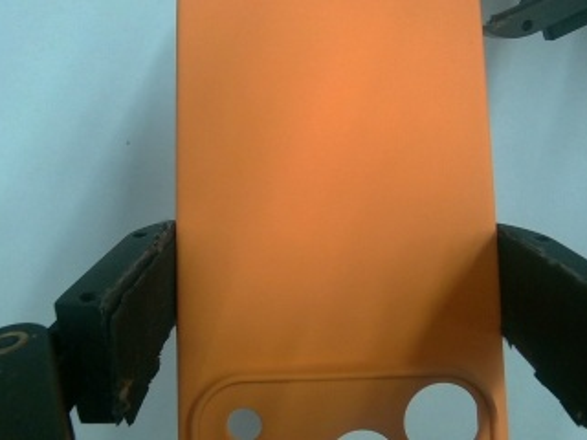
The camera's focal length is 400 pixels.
<question>Depth-wise, the surface at [211, 52] or the surface at [83, 169]: which comes first?</question>
<answer>The surface at [211, 52] is the nearer one.</answer>
<question>what is distance of the surface at [560, 299] to the camera</question>
<answer>Around 6.9 cm.</answer>
<question>Work out how far the surface at [369, 77] is from the camera's viewpoint.</question>
<answer>Looks like 8.7 cm.</answer>
<question>Tell me if the surface at [232, 136] is beyond 15 cm from the camera.</question>
<answer>no</answer>
